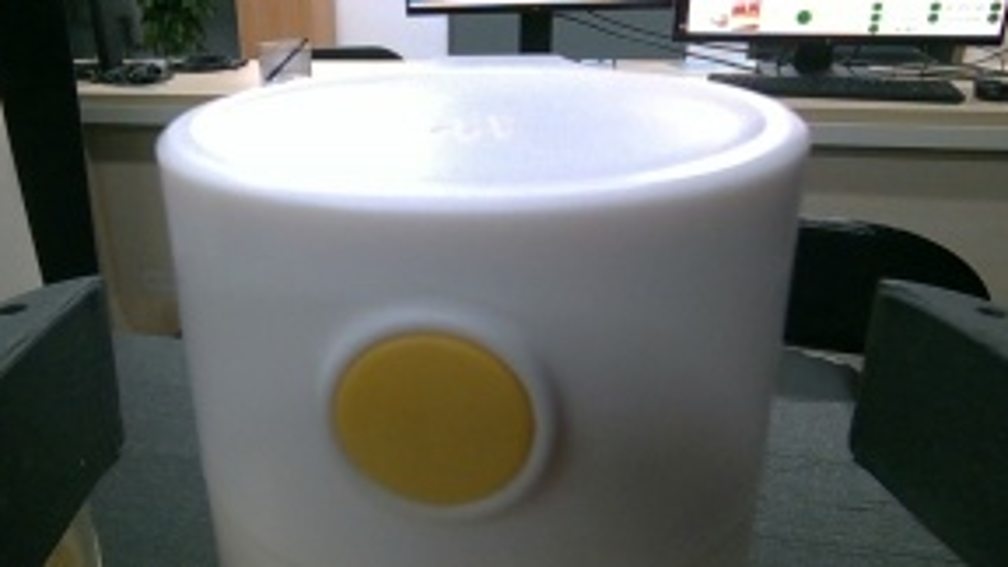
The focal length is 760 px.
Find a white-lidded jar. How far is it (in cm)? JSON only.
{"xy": [484, 239], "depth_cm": 4.8}
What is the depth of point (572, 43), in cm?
184.4
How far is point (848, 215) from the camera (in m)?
1.35
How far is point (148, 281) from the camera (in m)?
1.74
